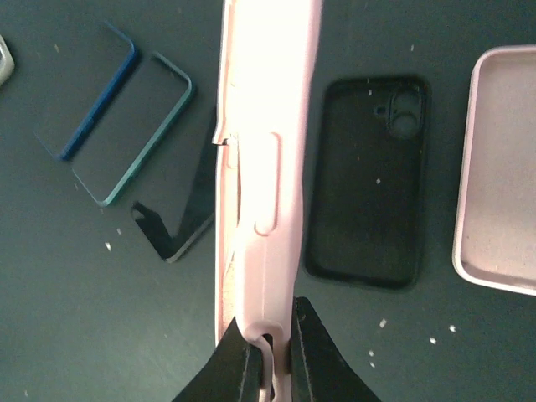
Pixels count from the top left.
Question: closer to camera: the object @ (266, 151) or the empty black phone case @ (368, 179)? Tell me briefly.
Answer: The object @ (266, 151) is nearer the lens.

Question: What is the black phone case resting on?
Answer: A dark surface

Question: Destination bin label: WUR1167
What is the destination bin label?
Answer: The destination bin label is WUR1167.

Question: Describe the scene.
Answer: Several phone cases and thin frames lie on a dark surface scattered with small pale specks. A long pale pink object stretches up the middle, with black gripper fingers at the bottom edge. A black case and a pale pink tray-like case are on the right.

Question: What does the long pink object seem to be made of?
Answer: It seems to be made of smooth plastic.

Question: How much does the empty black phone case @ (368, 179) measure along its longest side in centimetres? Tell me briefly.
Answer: Probably 15.0 centimeters.

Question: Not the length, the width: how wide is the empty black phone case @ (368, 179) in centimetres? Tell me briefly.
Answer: Best guess: 7.3 centimeters.

